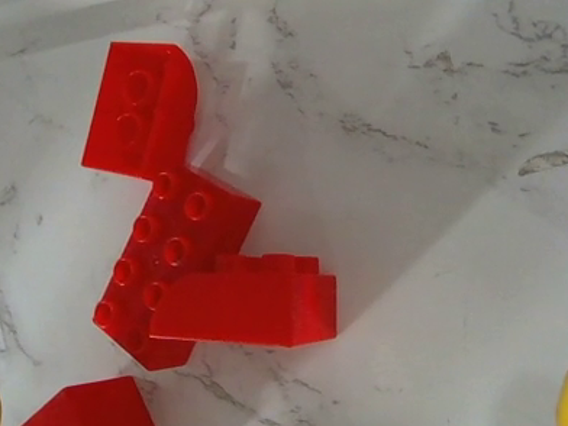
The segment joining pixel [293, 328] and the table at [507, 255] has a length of 2.4 inches.
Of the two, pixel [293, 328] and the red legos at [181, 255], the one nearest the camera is pixel [293, 328].
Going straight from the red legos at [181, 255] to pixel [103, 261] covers 2.3 inches.
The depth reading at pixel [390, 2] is 7.1 inches.
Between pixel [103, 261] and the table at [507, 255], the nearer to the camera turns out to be the table at [507, 255].
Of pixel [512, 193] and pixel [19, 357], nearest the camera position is pixel [512, 193].
